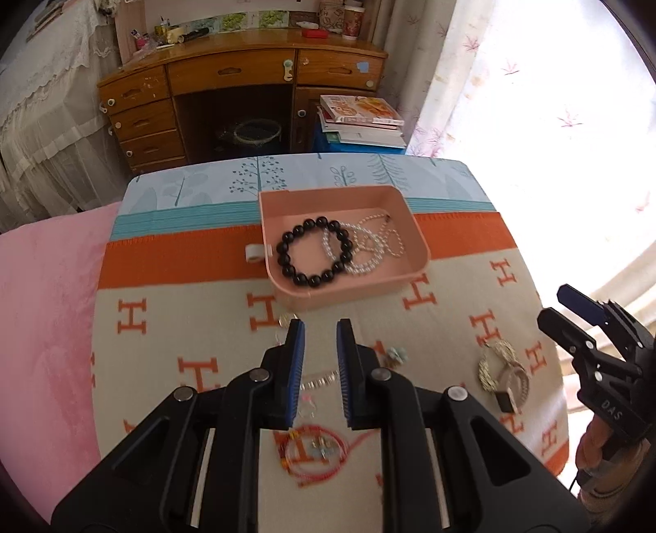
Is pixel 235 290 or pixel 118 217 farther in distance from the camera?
pixel 118 217

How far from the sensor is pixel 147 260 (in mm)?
271

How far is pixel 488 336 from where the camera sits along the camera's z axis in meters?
0.270

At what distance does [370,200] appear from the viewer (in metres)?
0.332

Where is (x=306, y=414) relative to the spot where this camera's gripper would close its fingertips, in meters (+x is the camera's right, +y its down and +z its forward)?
(-0.015, 0.119, 0.081)

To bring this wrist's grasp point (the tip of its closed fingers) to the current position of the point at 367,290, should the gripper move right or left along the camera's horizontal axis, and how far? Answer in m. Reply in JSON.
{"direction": "right", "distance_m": 0.048}

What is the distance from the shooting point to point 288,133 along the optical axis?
112.5cm

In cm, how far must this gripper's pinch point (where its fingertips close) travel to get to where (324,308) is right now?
14.2

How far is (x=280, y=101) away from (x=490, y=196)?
42.77 inches

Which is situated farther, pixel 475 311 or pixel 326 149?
pixel 326 149

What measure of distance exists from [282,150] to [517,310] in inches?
46.05

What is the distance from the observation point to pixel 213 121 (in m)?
1.129

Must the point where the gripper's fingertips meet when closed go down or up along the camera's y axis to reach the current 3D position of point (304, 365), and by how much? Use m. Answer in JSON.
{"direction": "down", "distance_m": 0.074}

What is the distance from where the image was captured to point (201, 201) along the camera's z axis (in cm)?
33.0

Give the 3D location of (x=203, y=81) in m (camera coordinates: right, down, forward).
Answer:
(-0.454, -0.671, 0.710)

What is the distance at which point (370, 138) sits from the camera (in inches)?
29.13

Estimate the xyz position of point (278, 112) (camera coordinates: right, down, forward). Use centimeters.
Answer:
(-23.6, -77.9, 118.3)

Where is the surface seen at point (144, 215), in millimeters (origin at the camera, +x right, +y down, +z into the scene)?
(-267, -64, 306)

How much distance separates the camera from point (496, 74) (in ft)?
1.132

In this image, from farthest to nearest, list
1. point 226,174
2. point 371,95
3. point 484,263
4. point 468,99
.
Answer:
1. point 371,95
2. point 468,99
3. point 226,174
4. point 484,263

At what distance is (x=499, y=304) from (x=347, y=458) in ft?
0.938

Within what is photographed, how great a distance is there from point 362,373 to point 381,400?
1.2cm

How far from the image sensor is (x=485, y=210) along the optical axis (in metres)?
0.392

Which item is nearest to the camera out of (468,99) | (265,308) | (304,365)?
(304,365)

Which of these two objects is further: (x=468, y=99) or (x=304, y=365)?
(x=468, y=99)

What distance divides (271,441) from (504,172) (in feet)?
1.980

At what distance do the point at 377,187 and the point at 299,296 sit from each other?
0.178 metres
